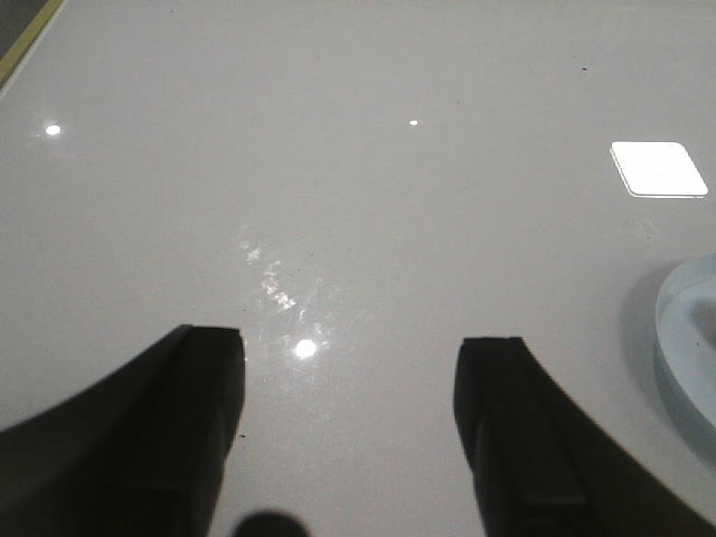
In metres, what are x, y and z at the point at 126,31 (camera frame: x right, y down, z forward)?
(-0.274, -0.250, 0.654)

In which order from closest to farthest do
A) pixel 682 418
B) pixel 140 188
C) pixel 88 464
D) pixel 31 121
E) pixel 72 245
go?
pixel 88 464, pixel 682 418, pixel 72 245, pixel 140 188, pixel 31 121

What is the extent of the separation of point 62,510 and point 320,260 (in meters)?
0.37

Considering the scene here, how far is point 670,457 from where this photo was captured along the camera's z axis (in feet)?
1.11

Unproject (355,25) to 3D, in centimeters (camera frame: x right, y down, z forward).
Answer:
(-0.5, -26.8, 67.7)

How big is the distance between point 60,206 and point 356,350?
28.3 cm

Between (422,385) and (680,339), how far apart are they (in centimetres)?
19.0

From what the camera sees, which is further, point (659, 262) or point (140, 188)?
point (140, 188)

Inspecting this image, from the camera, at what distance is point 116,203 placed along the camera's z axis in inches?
18.40

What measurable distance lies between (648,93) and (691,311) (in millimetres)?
289

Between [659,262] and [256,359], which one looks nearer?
[256,359]

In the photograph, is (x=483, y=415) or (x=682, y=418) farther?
(x=682, y=418)

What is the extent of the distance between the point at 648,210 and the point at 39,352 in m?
0.49

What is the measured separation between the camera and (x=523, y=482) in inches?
2.95

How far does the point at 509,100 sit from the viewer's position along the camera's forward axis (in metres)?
0.58

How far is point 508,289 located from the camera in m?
0.42

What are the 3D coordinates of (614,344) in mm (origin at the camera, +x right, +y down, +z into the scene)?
(180, 71, 388)

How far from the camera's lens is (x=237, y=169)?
49.9cm

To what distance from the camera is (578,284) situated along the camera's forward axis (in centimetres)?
42.2

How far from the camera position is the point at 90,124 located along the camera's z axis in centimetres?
53.6

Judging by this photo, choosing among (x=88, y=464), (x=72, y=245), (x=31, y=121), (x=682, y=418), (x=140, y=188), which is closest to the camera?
(x=88, y=464)

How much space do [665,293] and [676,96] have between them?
0.29m

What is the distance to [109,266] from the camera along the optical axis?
1.386 feet
